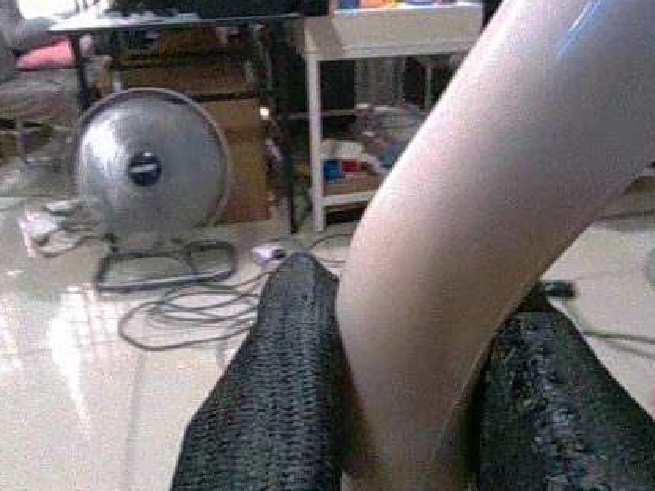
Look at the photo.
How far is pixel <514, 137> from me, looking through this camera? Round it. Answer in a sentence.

That's 6 cm.

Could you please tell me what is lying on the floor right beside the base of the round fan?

A tangle of dark cable is lying on the floor next to the fan's base.

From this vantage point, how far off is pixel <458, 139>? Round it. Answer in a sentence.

The camera is 7 cm from pixel <458, 139>.

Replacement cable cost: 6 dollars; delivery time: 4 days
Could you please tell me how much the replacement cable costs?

6 dollars

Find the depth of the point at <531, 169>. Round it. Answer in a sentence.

The depth is 6 cm.

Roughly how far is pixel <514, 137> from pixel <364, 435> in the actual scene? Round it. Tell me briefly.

Straight line: 4 cm.

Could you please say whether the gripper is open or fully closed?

Open, with its fingers apart.

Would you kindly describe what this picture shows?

Two black textured gripper fingers are on either side of a smooth, pale, curved object, with a round metal floor fan, tables, boxes and cables on a pale, shiny floor behind.

